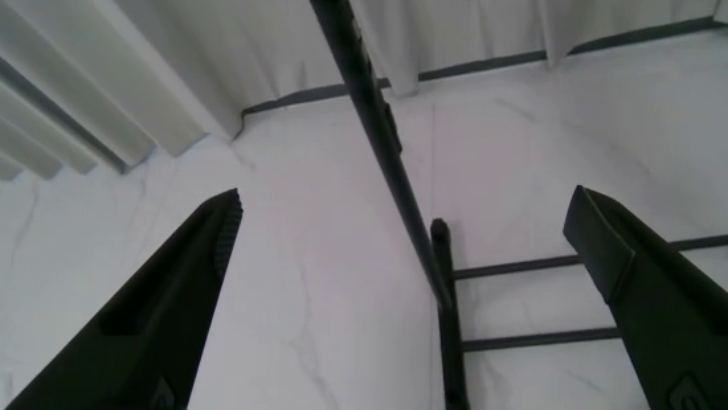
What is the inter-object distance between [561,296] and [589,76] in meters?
0.590

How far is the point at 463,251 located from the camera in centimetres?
88.2

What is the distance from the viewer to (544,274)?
0.801m

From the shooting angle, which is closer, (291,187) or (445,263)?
(445,263)

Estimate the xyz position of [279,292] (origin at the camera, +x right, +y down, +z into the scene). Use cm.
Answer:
(-18.7, 19.8, 96.0)

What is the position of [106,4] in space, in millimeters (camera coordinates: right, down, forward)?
(-583, -455, 981)

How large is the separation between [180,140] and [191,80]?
0.238 meters

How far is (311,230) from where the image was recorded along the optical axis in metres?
1.037

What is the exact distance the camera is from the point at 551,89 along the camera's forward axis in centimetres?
106.0

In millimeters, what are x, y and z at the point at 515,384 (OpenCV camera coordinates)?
(255, 303, 710)

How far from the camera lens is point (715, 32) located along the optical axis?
1000 millimetres

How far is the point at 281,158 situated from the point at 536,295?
765 millimetres

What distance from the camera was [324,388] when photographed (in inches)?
31.72

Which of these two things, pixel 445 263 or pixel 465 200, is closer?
pixel 445 263

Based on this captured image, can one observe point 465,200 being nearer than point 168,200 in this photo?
Yes

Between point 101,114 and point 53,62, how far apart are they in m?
0.173

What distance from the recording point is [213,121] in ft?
4.155

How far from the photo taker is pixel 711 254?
2.395 ft

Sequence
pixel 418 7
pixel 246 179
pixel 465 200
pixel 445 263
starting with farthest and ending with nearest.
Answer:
pixel 246 179
pixel 418 7
pixel 465 200
pixel 445 263

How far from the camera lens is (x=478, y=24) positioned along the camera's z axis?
109.4 cm

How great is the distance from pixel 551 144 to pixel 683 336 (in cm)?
89.8

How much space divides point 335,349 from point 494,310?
1.038ft

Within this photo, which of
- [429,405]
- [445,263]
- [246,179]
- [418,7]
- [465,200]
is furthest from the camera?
[246,179]
